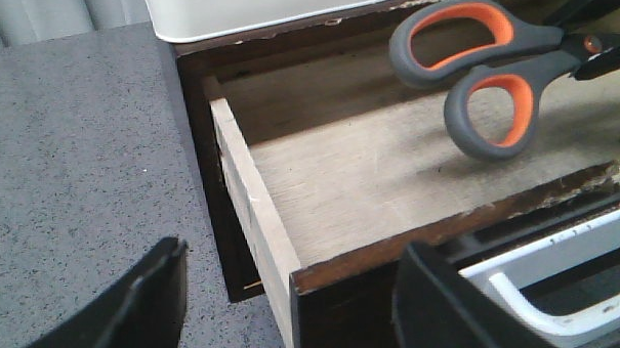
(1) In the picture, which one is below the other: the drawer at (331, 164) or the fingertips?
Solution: The fingertips.
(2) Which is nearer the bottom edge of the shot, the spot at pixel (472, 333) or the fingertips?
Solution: The spot at pixel (472, 333).
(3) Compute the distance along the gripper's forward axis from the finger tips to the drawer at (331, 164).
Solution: About 178 mm.
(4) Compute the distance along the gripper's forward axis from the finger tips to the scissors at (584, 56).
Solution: About 140 mm.
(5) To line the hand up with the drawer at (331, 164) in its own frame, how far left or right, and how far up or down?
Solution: Right 26 mm, down 53 mm.
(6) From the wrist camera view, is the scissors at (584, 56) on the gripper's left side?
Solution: no
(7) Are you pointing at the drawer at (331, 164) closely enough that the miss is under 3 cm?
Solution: no
